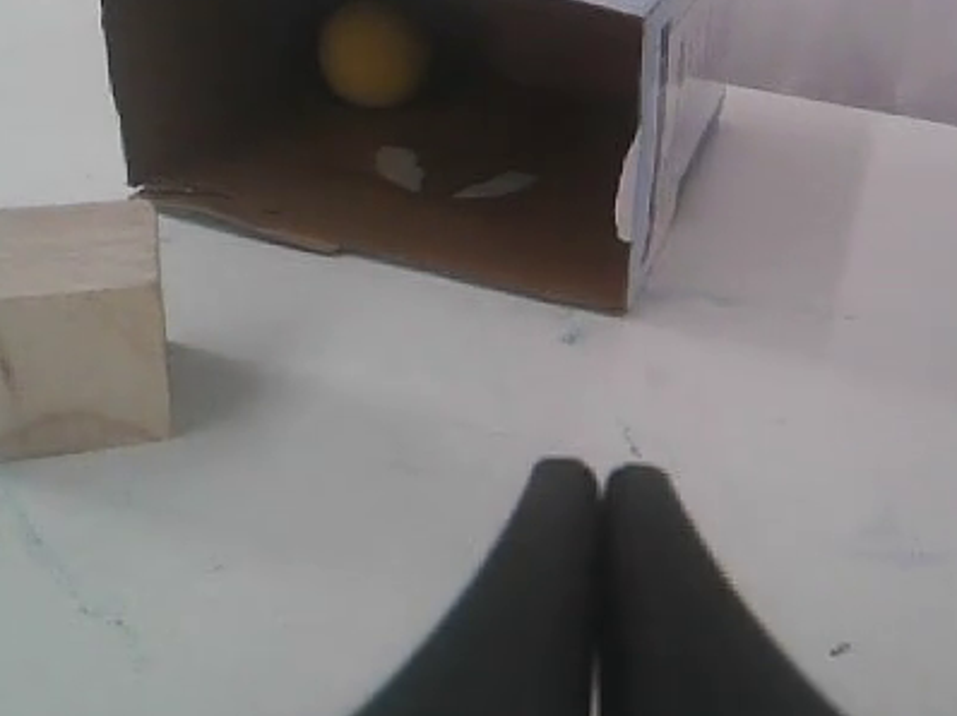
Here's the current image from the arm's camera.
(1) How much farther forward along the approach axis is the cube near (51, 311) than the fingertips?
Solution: The cube near (51, 311) is 9.3 in ahead.
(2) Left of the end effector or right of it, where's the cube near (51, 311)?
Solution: Left for the cube near (51, 311).
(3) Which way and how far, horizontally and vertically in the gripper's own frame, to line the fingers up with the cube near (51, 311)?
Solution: It's 6.5 in to the left and 3.0 in down.
